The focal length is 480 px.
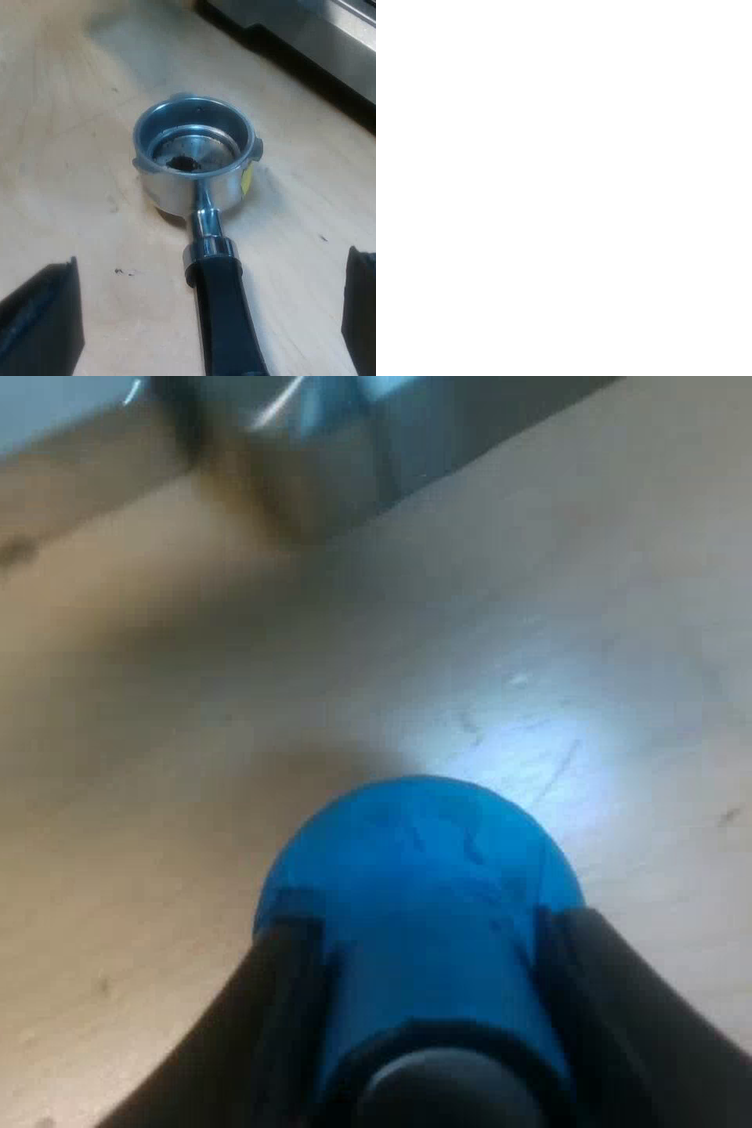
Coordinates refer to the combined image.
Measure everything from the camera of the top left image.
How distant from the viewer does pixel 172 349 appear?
211mm

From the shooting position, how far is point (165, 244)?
0.798ft

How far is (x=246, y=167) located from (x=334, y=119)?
105 mm

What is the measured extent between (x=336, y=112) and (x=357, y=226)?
0.087 m

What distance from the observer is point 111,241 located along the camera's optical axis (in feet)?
0.798

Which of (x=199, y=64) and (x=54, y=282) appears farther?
(x=199, y=64)

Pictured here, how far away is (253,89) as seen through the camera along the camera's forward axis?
12.47 inches

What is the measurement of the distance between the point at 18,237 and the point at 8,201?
2.4 centimetres

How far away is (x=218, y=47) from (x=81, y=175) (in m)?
0.144

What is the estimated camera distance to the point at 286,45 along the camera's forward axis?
0.311m

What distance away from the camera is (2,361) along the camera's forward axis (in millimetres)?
71

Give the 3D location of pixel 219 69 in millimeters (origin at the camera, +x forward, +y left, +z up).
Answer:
(328, -21, 81)

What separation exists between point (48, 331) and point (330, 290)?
0.562 feet

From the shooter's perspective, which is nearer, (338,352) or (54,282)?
(54,282)

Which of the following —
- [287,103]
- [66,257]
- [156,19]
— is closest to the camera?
[66,257]

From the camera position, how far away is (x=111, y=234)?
246 mm

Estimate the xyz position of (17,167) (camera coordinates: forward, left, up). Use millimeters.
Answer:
(270, 94, 11)

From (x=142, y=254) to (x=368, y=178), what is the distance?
0.137 m

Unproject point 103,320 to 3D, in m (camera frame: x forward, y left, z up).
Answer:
(0.218, 0.038, -0.060)

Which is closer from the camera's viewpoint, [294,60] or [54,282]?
[54,282]

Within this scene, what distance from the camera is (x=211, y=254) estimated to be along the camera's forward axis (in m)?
0.212

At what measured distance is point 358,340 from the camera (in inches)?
4.04

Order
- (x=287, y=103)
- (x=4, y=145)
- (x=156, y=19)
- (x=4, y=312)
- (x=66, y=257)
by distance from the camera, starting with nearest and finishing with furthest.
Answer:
(x=4, y=312), (x=66, y=257), (x=4, y=145), (x=287, y=103), (x=156, y=19)
